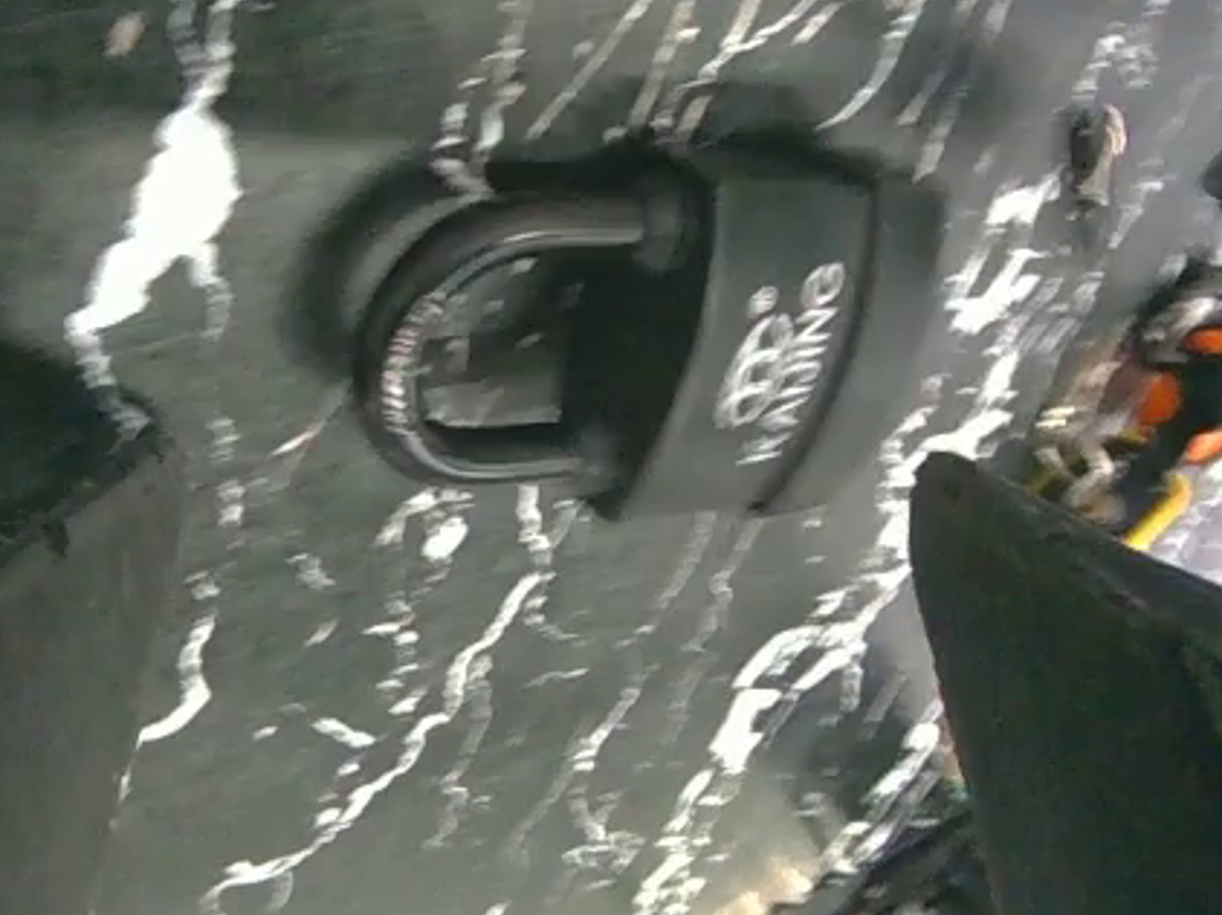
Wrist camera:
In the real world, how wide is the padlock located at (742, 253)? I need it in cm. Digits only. 5.1
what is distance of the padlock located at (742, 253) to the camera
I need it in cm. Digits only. 16.0
